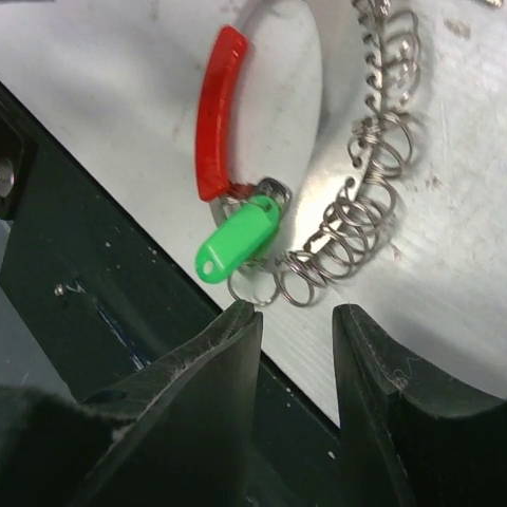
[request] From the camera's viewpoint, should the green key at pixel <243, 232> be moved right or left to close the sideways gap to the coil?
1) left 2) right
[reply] 2
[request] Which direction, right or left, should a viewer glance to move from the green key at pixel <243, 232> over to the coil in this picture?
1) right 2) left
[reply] 1
